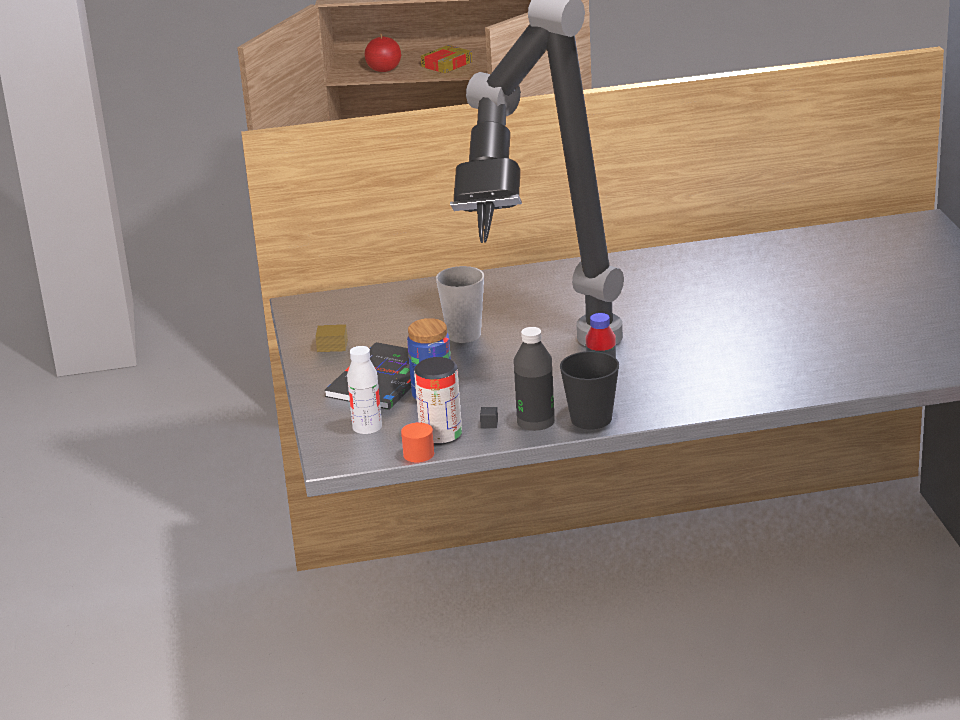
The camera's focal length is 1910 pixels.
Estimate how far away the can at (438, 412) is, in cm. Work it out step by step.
Actual size ≈ 13.4 cm
Endpoints: (434, 357), (441, 443)
Size in the image = √((441 - 434)² + (443 - 357)²) = 86 px
Depth = focal length × actual size / size in the image = 1910 × 13.4 / 86 = 297.6 cm
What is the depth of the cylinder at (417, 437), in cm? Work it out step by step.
Actual size ≈ 5.9 cm
Endpoints: (416, 423), (419, 461)
Size in the image = √((419 - 416)² + (461 - 423)²) = 38 px
Depth = focal length × actual size / size in the image = 1910 × 5.9 / 38 = 296.6 cm
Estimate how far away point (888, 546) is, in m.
3.737
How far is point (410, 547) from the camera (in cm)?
380.4
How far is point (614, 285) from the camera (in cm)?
313.8
